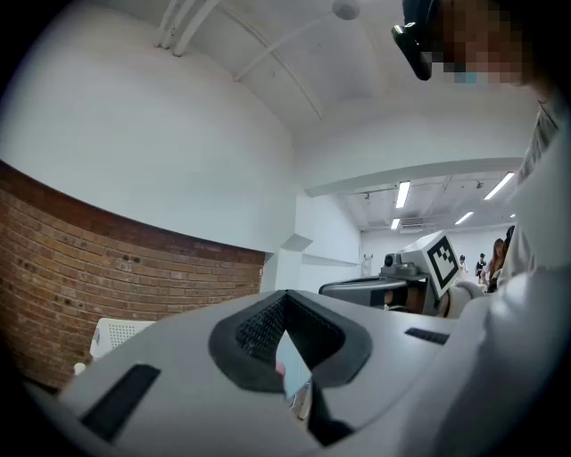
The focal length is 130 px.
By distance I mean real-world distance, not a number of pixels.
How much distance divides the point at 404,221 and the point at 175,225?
6.631m

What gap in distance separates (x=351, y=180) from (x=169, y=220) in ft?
4.904

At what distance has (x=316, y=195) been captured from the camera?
156.1 cm

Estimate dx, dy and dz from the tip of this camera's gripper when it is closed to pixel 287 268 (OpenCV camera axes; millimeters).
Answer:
(16, 397, 1276)

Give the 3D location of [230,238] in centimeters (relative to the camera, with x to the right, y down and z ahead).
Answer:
(-40.9, 9.7, 96.0)

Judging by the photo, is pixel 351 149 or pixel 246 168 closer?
pixel 246 168

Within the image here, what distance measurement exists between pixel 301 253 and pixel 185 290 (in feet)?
4.037

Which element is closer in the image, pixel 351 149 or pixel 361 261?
pixel 351 149

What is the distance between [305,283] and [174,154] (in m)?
2.314

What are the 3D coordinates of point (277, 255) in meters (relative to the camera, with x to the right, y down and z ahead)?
(-0.083, 0.297, 1.308)

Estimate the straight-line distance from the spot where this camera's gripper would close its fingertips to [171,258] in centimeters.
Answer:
99.0

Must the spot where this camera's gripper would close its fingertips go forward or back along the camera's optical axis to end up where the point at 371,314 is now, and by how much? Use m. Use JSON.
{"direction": "back", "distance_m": 0.053}

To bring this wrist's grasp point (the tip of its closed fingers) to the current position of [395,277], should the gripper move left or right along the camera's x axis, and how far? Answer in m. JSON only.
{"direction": "right", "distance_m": 0.145}

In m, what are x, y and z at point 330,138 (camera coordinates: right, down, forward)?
(0.555, -1.073, 1.447)

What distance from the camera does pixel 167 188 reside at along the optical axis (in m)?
0.625

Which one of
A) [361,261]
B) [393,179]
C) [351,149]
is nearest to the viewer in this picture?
[393,179]

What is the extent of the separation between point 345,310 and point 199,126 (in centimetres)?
124.8

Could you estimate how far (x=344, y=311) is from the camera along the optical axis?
0.221ft

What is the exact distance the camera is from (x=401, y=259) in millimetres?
159

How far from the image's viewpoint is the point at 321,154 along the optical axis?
1.465m

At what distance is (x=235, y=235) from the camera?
0.990m

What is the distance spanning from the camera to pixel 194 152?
29.54 inches

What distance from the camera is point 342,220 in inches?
140.41

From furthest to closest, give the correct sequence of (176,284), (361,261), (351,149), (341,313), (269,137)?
(361,261)
(269,137)
(351,149)
(176,284)
(341,313)

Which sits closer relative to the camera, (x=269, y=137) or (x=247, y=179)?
(x=247, y=179)

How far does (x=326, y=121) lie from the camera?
5.139 feet

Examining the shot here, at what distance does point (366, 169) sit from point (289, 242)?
102.8 cm
